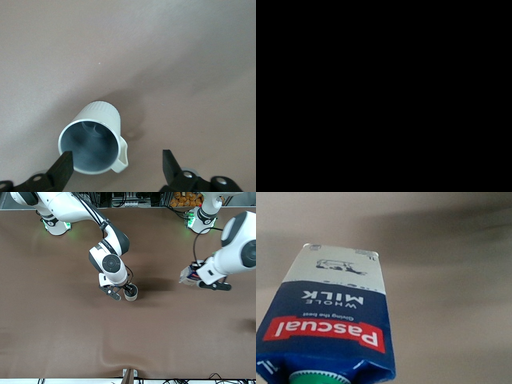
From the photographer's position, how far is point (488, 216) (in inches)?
18.37

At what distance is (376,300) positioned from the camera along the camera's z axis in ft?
0.545

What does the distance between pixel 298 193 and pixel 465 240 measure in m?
0.259

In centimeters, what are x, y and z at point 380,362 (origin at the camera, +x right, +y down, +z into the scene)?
(-0.2, 3.0, 12.3)

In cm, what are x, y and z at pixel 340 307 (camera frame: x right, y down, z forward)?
(-2.2, 1.0, 15.2)

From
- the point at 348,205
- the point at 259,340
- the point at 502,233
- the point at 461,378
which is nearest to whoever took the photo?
the point at 259,340

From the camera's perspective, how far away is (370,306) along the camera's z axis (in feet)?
0.521

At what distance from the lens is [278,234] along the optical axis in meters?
0.429

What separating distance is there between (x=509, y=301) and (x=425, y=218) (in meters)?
0.218

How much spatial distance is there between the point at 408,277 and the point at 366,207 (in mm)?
134

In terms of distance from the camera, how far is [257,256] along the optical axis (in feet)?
1.442

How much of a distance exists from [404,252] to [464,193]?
117 mm

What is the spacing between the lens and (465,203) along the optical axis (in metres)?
0.452

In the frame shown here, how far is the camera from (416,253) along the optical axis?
478 millimetres

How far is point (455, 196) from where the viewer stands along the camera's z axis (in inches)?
17.49

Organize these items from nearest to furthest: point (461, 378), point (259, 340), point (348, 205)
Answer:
point (259, 340) → point (348, 205) → point (461, 378)

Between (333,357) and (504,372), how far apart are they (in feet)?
1.923

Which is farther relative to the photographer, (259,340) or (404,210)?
(404,210)

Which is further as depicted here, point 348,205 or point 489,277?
point 489,277

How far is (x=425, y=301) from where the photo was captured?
0.523m

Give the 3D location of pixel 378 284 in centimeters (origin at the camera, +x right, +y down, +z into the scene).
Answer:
(-0.4, -0.2, 18.3)

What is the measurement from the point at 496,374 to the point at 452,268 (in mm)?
266

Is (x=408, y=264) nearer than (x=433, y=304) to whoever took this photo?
Yes
